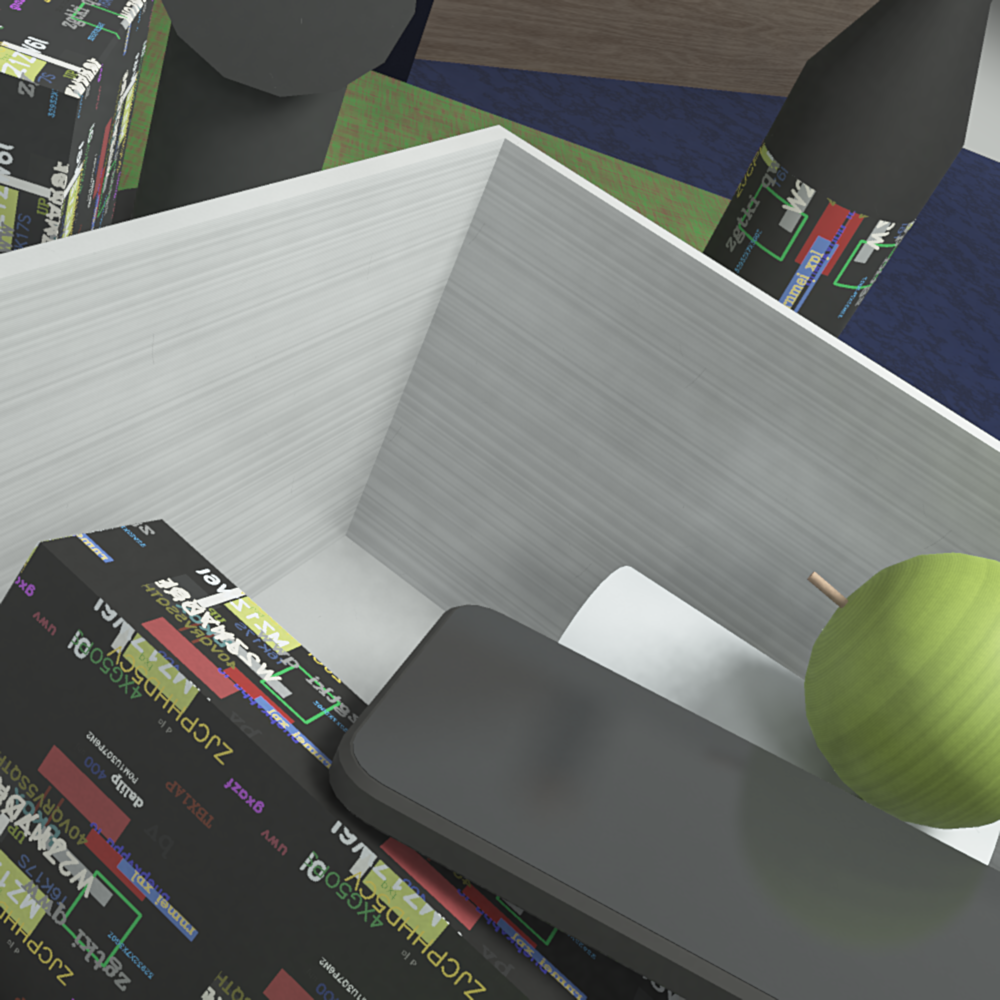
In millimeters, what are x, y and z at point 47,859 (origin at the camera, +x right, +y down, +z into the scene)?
(-81, 65, 209)

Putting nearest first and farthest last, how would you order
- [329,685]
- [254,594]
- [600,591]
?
[329,685] → [600,591] → [254,594]

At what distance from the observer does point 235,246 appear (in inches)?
10.29

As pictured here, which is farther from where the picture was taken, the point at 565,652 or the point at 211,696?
the point at 565,652

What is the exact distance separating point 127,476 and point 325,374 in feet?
0.255

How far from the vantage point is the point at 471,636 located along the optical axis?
241 millimetres

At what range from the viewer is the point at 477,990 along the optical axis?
0.184 metres

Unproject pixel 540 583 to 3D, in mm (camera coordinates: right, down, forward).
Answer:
(14, 29, 405)

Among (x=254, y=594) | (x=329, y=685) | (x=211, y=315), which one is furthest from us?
(x=254, y=594)

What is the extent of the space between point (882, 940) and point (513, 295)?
0.735 feet

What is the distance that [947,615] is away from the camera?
243 millimetres

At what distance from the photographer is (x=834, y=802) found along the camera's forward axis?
0.240 metres

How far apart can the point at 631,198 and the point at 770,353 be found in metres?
0.528

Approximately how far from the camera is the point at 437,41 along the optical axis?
10.773ft

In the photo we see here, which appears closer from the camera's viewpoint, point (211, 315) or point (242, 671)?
point (242, 671)

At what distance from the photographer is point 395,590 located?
432 millimetres

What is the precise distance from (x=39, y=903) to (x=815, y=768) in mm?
176

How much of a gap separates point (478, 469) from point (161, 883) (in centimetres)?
21.9

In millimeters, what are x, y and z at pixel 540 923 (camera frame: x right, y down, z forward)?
(7, 73, 200)

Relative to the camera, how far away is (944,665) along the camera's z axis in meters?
0.238

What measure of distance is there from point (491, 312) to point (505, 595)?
104mm

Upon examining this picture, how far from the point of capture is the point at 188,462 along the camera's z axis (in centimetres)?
30.4

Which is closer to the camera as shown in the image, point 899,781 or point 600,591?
point 899,781
